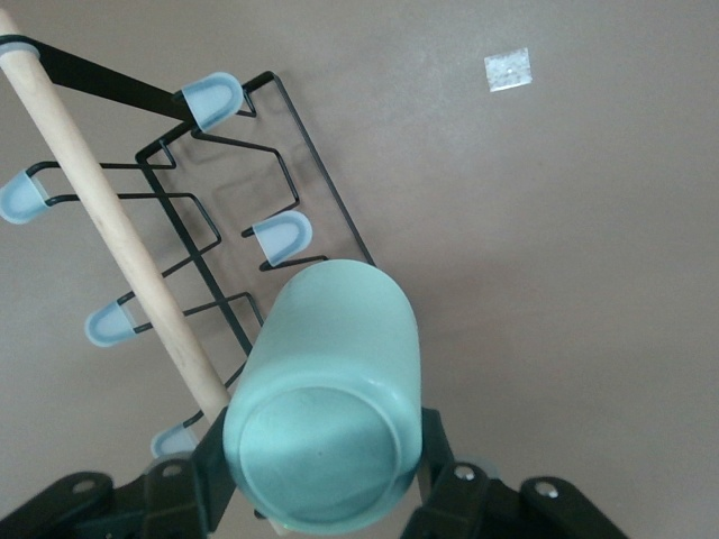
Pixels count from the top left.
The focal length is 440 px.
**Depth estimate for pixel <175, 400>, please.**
391 mm

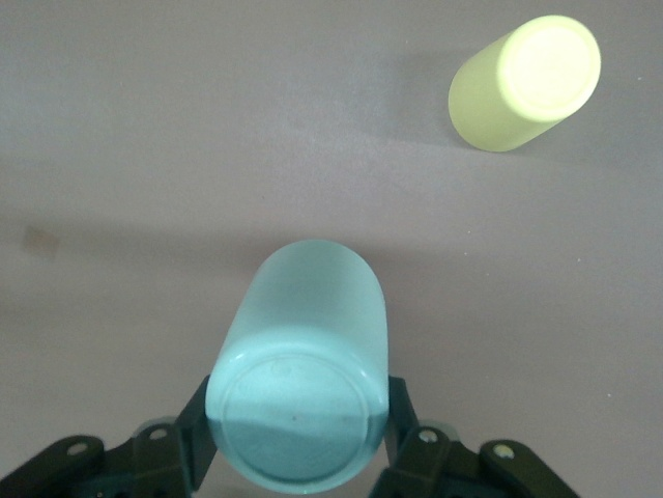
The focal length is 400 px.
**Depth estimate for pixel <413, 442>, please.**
110 mm

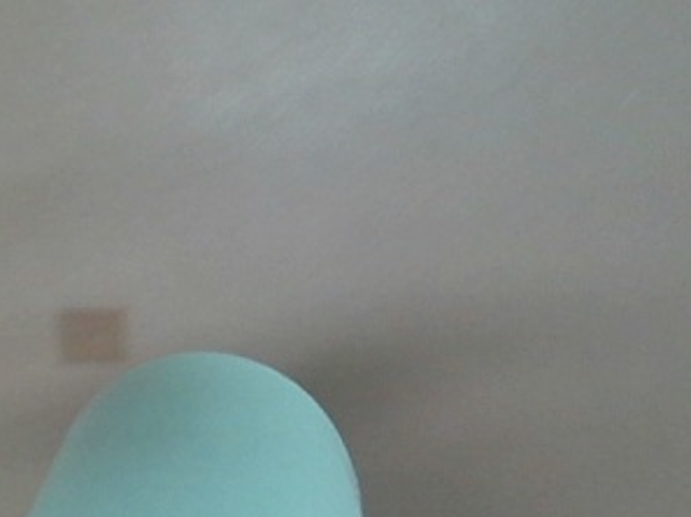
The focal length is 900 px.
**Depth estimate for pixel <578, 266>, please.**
379 mm

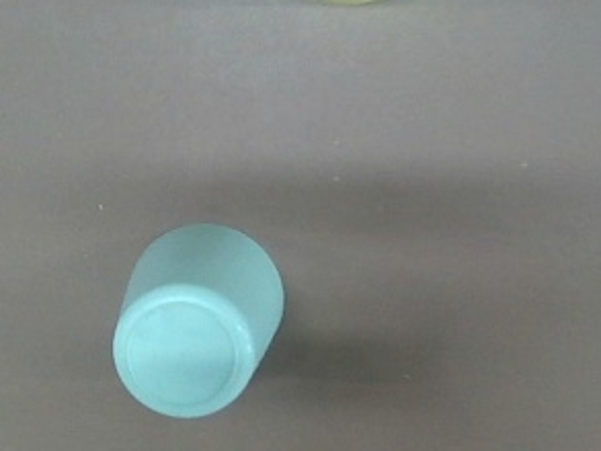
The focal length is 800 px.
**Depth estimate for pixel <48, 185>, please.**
387 mm

